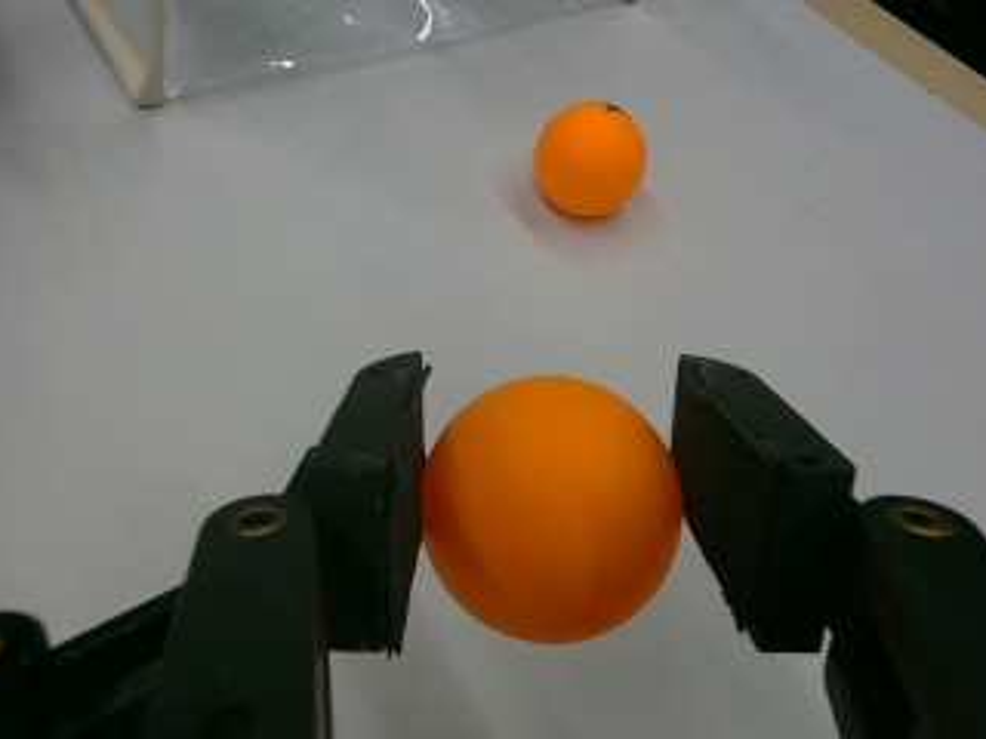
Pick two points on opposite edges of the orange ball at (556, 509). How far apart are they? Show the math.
Physical span: about 3.4 cm
Opposite edges: (423, 509), (679, 509)
Span in pixels = 679 - 423 = 256 px
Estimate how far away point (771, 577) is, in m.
0.074
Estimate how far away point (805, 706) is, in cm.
16.5
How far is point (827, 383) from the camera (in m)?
0.222
